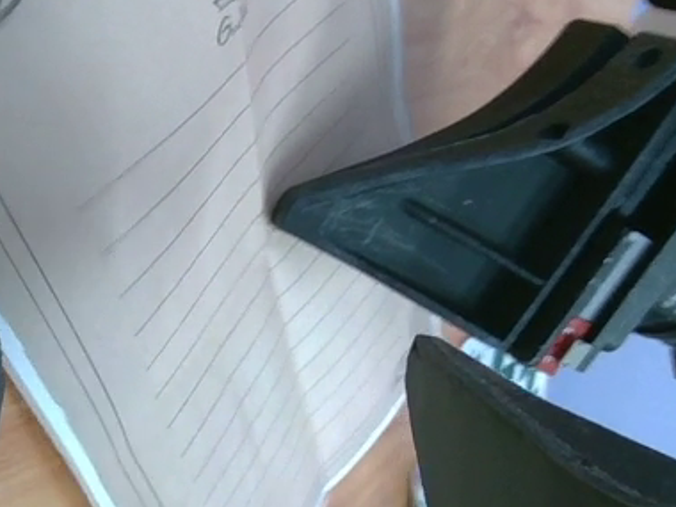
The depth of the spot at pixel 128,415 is 190 millimetres.
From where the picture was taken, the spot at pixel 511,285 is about 246 millimetres away.
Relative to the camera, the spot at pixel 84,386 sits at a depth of 172 millimetres.
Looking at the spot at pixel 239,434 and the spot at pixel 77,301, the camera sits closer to the spot at pixel 77,301.
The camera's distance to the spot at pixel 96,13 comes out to 150 millimetres.
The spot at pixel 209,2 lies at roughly 183 millimetres from the camera.
